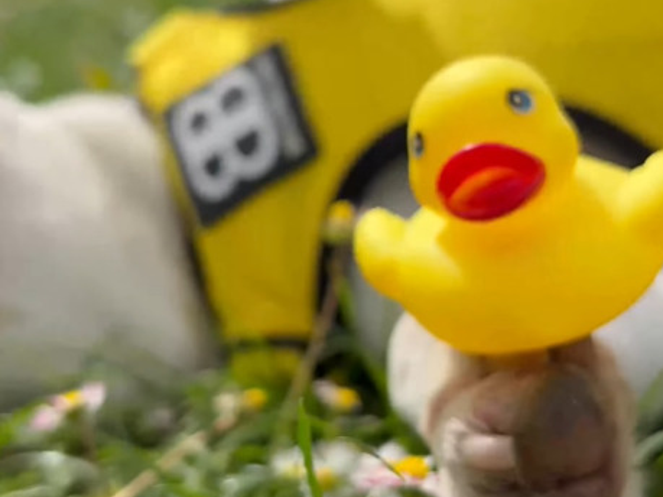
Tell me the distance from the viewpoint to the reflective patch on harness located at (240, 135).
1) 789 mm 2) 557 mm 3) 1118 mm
1
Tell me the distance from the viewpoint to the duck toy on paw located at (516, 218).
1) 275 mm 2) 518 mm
2
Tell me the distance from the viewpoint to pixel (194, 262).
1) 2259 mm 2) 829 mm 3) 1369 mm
2
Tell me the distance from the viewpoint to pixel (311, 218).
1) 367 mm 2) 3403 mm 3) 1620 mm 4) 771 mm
4
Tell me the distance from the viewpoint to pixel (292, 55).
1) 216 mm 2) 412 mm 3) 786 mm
3
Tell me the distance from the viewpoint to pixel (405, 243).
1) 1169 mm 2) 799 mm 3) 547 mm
3
